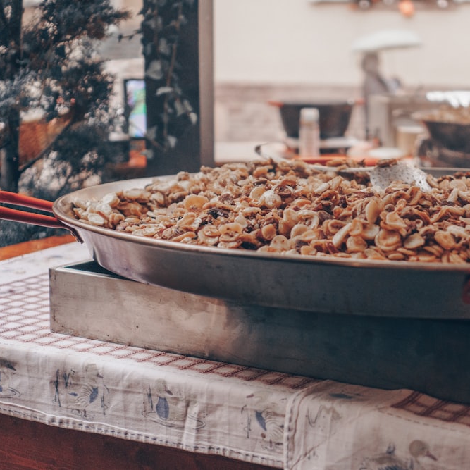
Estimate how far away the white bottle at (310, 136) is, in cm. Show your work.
Edges: (309, 107), (309, 157)
True size across the view ≈ 25.0 cm
Size in the image = 157 - 107 = 50 px
Focal length ≈ 690 px
Distance from the camera = focal length * true size / size in the image = 690 * 25.0 / 50 = 345.0 cm
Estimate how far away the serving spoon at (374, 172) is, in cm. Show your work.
Edges: (257, 155), (426, 176)
True size across the view ≈ 32.8 cm
Size in the image = sqrt((426 - 257)^2 + (176 - 155)^2) = 170 px
Distance from the camera = focal length * true size / size in the image = 690 * 32.8 / 170 = 133.1 cm
